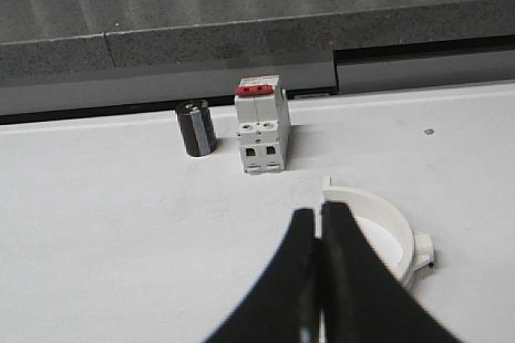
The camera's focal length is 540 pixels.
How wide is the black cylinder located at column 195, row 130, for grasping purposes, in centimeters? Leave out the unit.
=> 3.0
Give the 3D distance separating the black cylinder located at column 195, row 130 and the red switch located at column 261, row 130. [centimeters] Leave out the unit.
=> 7.7
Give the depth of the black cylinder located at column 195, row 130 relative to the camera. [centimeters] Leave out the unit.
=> 49.9
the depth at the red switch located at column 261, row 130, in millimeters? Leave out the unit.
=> 457
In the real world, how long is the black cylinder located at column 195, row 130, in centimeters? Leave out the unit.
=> 5.3
